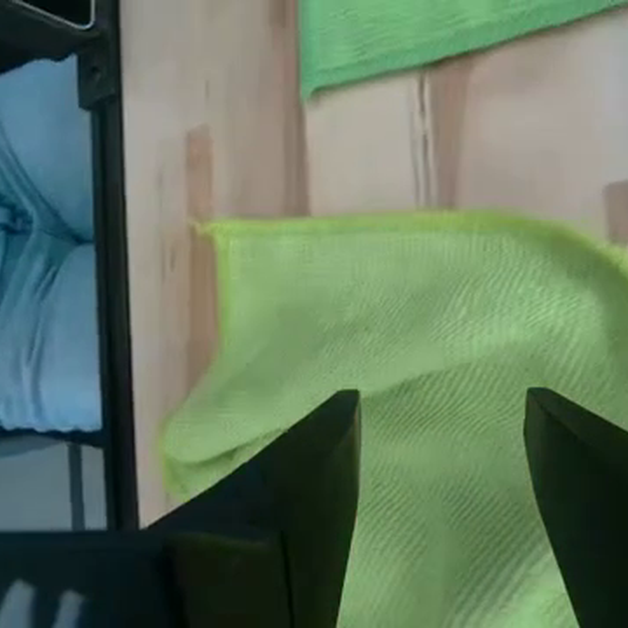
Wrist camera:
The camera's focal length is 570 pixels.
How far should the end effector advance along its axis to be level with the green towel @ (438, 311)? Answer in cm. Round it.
Something like 5 centimetres.
